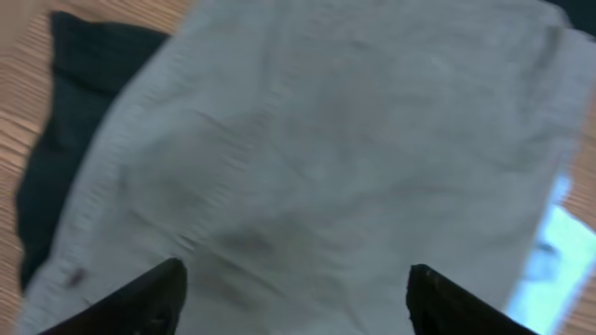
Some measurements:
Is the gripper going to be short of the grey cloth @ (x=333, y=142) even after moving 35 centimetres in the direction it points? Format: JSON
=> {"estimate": false}
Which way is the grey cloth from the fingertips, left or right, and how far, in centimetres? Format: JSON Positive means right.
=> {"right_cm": 2.7}
